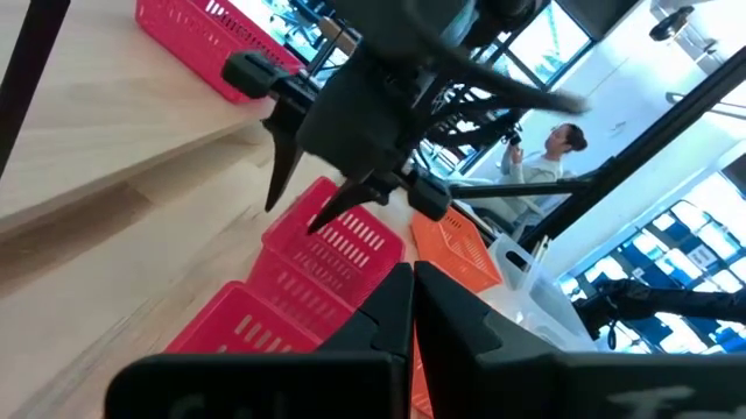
[request] Relative to the red basket at (201, 28), is the gripper positioned on the left or the right in this image? Format: JSON
[reply] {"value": "right"}
[request] In which horizontal direction in the image should the gripper be moved to line up with the orange basket at (474, 272)? Format: JSON
[reply] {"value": "right"}
[request] In the image, to move the orange basket at (474, 272) to the red basket at (201, 28), is the direction down or up? Format: JSON
[reply] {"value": "up"}
